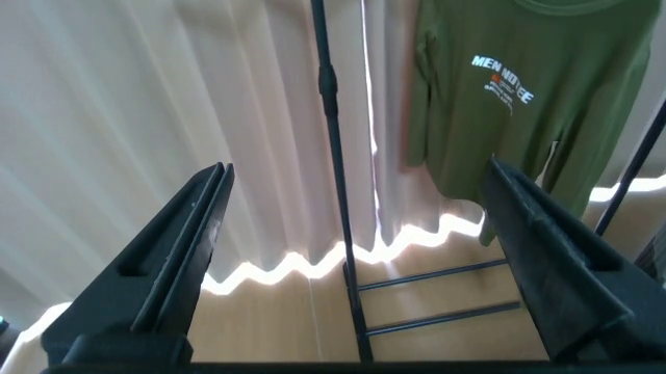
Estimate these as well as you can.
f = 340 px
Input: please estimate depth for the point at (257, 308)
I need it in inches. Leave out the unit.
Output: 45
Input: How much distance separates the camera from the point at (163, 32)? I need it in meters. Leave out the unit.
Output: 0.68
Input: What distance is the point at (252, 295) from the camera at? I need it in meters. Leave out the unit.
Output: 1.18
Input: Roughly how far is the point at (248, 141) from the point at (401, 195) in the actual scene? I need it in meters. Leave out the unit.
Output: 0.50
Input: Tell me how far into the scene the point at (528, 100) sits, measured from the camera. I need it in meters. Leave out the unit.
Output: 0.55
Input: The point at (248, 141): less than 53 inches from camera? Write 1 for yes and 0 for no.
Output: 1
